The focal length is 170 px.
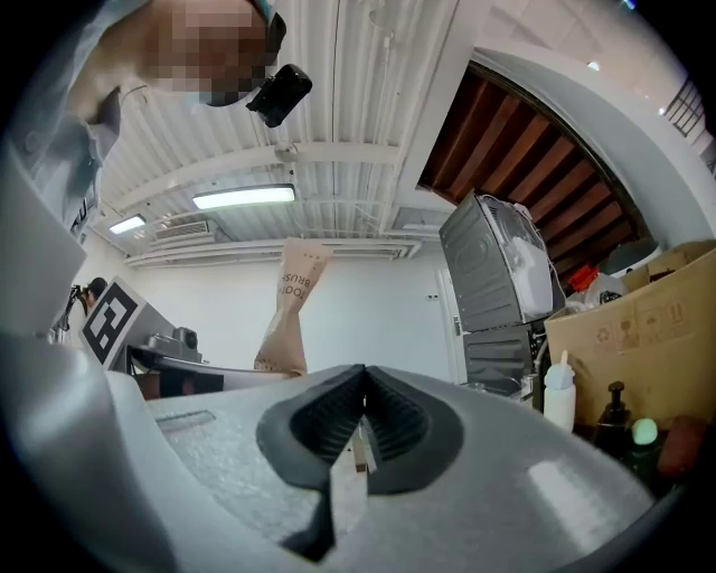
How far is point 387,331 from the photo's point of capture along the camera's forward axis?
2443mm

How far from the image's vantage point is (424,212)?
7.478 ft

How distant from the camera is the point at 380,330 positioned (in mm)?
2441

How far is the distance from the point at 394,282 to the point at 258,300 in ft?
7.203

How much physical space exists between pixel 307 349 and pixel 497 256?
7.854 ft

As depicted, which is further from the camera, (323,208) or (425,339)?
(425,339)

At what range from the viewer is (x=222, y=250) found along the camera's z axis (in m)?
2.246

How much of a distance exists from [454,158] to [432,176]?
0.333 metres

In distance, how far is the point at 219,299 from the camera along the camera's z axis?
2336 mm

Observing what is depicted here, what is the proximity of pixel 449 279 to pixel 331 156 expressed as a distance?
8.624ft

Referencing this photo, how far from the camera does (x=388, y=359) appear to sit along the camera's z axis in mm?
2299

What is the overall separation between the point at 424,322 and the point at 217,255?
377.2 cm

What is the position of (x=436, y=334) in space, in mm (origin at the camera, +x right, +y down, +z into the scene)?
(1166, 862, 2492)

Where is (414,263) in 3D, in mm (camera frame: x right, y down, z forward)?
(905, -286, 2910)

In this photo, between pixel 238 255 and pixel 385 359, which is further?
pixel 238 255

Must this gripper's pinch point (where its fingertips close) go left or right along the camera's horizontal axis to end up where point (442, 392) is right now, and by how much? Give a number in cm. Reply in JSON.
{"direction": "right", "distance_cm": 4.2}

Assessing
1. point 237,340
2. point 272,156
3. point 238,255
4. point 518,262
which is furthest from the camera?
point 238,255

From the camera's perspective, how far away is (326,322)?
2401 millimetres

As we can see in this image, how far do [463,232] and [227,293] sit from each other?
3.290 meters

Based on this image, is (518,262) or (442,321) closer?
(518,262)

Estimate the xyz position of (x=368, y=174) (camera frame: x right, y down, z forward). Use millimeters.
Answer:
(60, -1196, 1734)

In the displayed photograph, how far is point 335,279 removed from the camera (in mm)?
2652

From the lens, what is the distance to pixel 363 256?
2754 mm

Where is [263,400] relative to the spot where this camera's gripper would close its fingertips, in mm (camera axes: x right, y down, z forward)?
(-32, -6, -54)

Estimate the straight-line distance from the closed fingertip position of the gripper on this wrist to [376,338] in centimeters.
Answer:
243.2

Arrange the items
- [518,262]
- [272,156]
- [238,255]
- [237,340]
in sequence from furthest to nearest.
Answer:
[238,255] > [237,340] > [272,156] > [518,262]

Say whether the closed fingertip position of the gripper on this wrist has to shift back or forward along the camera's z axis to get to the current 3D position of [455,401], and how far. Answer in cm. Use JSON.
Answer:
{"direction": "back", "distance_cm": 4.9}
